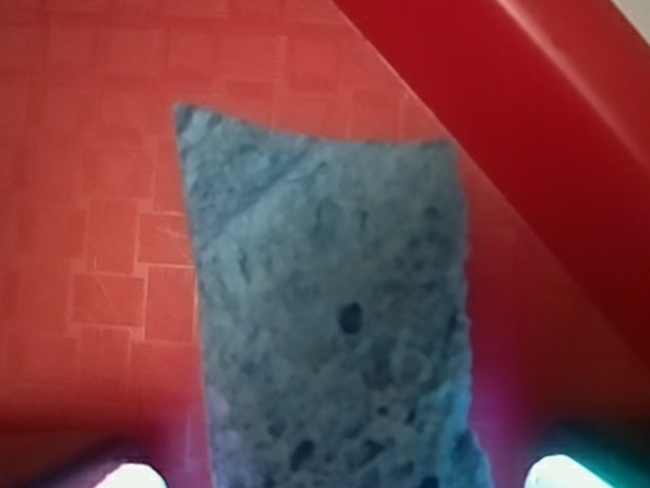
Does point (5, 124) fall at a range of less than 10 cm from the camera? yep
Quick one: depth of point (6, 20)? approx. 7.1 cm
How far does point (100, 167) lie from the point of view of this shot? approx. 6.9 cm
